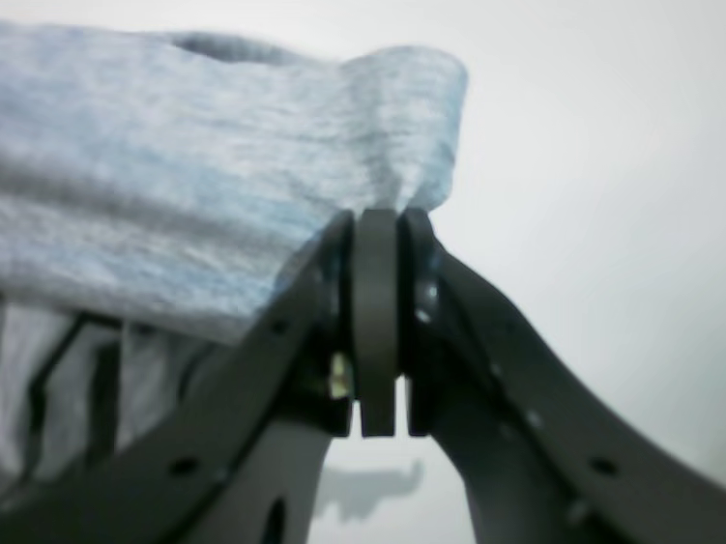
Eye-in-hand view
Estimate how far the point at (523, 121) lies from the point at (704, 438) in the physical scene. Around 22.1 cm, point to point.
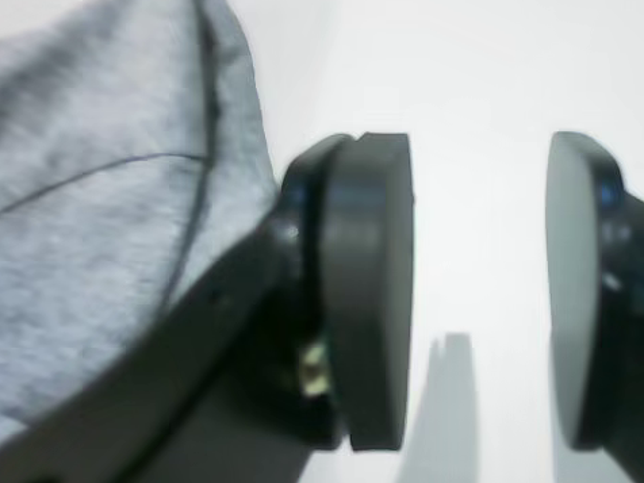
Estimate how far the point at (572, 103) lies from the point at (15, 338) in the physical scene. Around 15.7 cm, point to point.
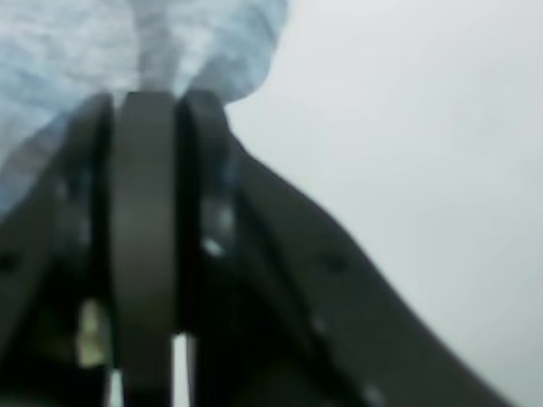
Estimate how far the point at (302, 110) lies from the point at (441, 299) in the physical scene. Around 7.8 cm, point to point.
